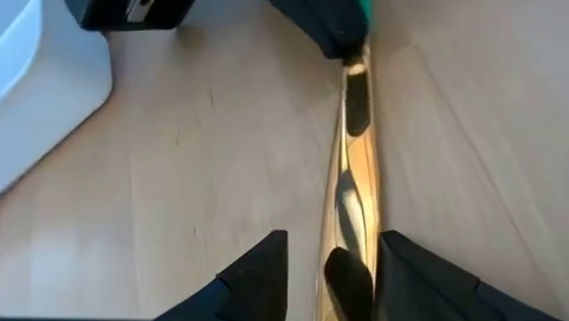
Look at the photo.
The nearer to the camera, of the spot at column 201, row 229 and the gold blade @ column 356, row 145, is the gold blade @ column 356, row 145.
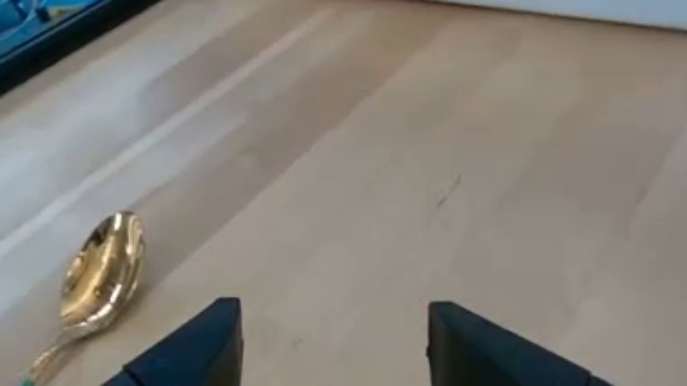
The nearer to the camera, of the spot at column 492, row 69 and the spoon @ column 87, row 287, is the spoon @ column 87, row 287.
